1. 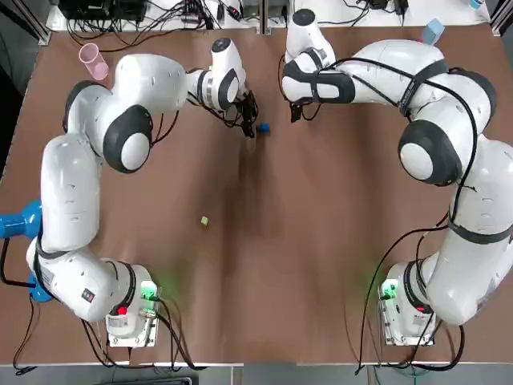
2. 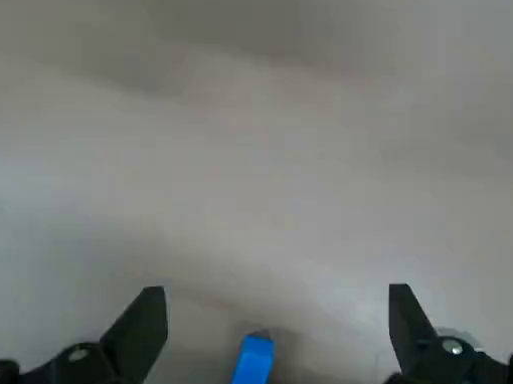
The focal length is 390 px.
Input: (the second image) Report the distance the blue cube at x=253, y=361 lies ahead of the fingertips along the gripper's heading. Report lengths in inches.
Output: For the fingertips to be even with the blue cube at x=253, y=361, the arm must advance 3in.
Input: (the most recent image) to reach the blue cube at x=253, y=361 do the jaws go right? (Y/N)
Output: N.
